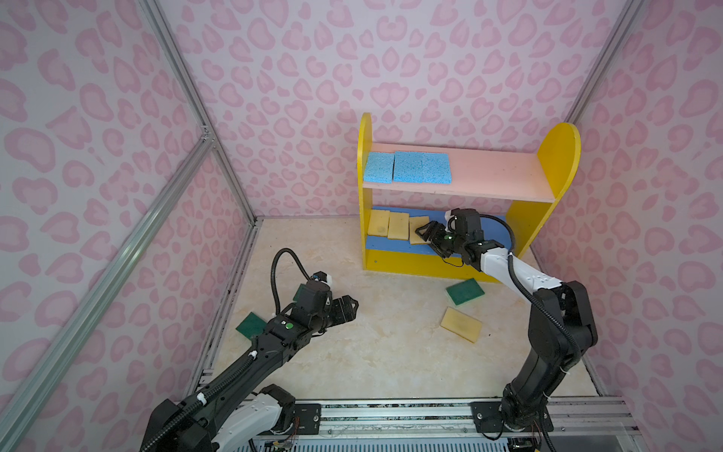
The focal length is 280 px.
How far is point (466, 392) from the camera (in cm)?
79.4
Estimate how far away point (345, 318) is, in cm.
71.7
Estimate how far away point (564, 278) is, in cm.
101.4
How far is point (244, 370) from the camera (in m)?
0.484
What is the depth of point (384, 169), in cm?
75.8
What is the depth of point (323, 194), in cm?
117.7
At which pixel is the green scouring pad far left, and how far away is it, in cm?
(251, 324), 89.9 cm
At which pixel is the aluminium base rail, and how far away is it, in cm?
(446, 421), 75.2 cm
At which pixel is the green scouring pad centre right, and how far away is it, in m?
(459, 293), 0.980 m
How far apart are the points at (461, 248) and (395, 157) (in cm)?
31.3
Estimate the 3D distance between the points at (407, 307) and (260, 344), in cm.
54.5
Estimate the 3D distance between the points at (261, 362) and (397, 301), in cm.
54.9
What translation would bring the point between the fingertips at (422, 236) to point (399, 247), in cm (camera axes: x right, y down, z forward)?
-7.5, 3.6, 1.3
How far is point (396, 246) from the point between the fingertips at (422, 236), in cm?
9.3
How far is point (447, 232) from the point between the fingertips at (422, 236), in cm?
11.2
